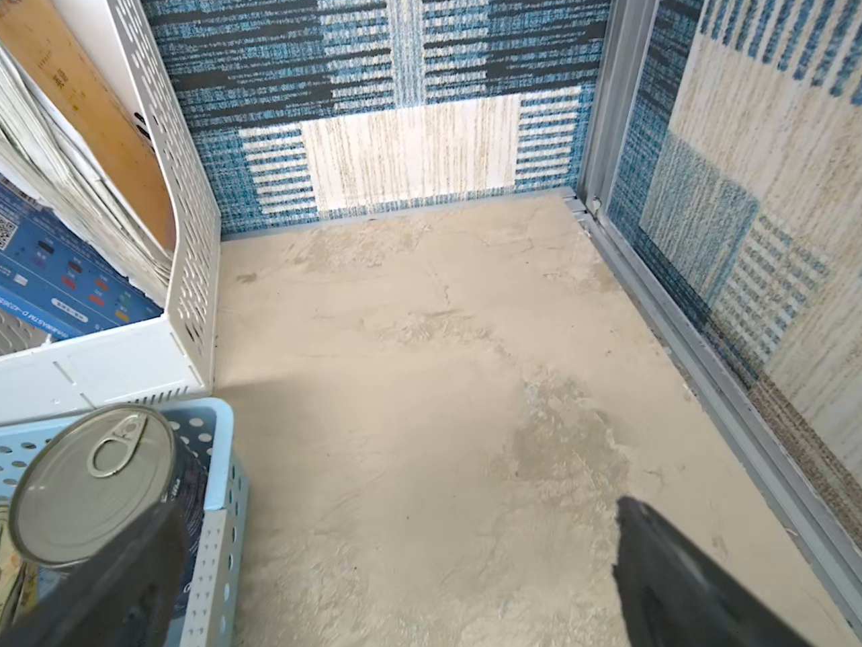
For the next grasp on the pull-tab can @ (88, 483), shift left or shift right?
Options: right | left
left
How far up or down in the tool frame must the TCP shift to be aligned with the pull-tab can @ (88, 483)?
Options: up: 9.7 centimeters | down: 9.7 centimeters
down: 9.7 centimeters
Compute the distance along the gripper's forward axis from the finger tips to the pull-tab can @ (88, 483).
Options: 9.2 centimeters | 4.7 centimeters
9.2 centimeters
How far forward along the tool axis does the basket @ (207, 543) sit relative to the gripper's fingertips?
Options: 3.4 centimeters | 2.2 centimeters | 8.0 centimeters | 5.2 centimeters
8.0 centimeters
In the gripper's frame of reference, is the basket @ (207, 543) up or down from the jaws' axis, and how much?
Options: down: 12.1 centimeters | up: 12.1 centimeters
down: 12.1 centimeters
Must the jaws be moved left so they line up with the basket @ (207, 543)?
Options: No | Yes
Yes
